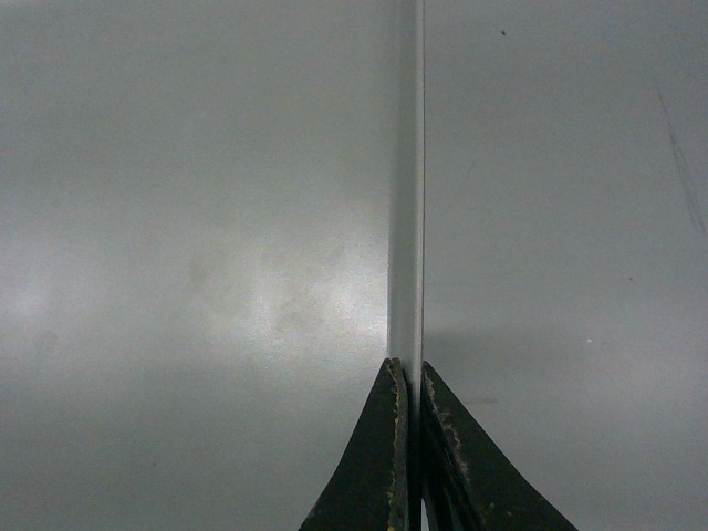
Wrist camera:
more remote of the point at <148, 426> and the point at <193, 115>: the point at <193, 115>
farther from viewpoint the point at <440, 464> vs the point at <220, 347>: the point at <220, 347>
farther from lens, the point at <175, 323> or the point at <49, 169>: the point at <49, 169>
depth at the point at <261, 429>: 108 mm
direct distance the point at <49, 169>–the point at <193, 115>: 55 mm
